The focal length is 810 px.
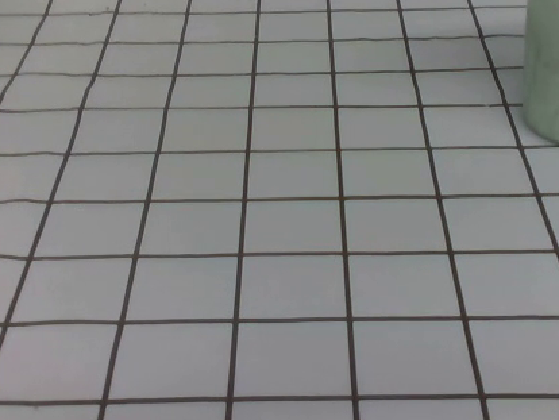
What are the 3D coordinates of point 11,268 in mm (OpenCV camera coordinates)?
(-114, 25, 350)

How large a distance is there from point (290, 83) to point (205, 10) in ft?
0.320

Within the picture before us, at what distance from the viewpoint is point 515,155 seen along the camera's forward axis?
0.403 meters

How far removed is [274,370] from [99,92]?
0.690ft

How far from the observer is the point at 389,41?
19.11 inches

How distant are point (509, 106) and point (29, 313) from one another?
0.868 feet

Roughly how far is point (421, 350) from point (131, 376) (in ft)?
0.364

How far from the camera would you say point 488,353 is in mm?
314

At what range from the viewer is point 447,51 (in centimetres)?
47.6

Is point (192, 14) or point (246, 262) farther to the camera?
point (192, 14)

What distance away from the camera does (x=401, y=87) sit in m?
0.449

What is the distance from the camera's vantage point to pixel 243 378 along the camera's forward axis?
30.7 cm

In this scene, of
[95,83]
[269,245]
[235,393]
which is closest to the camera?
[235,393]

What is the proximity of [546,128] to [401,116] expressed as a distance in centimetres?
7.3

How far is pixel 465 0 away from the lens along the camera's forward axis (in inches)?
20.46

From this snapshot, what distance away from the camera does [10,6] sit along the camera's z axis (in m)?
0.518

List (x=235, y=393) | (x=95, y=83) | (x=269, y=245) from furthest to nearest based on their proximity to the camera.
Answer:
(x=95, y=83)
(x=269, y=245)
(x=235, y=393)

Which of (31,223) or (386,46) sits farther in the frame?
(386,46)

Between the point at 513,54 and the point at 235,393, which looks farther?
the point at 513,54

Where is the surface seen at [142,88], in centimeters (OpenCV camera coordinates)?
(-7.5, -6.7, 45.0)

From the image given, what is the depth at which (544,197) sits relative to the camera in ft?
1.246

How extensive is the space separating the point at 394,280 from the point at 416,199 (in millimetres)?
54

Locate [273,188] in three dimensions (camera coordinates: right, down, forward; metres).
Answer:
(-0.003, -0.010, 0.386)
